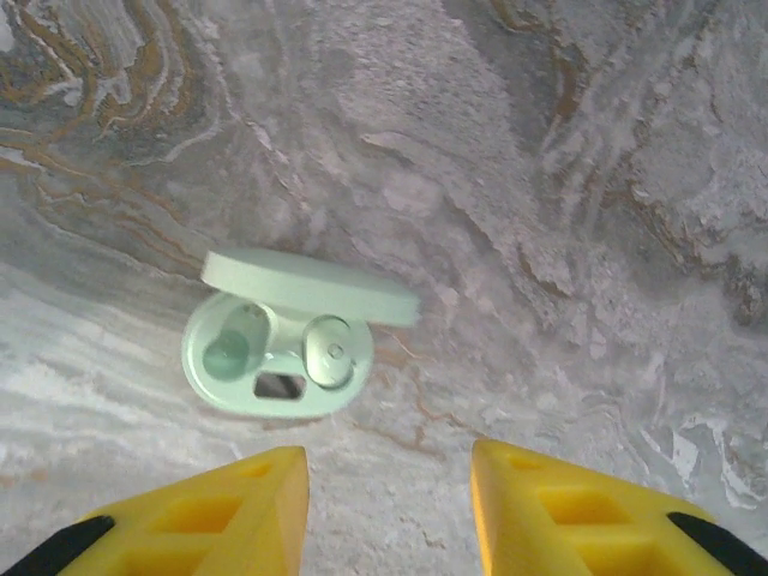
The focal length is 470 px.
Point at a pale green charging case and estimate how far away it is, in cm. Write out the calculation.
Position in the image: (279, 347)
Opposite edges: (192, 316), (372, 359)
Size in the image = √((372 − 192)² + (359 − 316)²) = 185 px
True size ≈ 5.8 cm
Distance from the camera = focal length × true size / size in the image = 470 × 5.8 / 185 = 14.7 cm
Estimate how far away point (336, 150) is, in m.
0.159
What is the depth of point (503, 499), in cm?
7.2
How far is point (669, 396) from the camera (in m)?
0.258
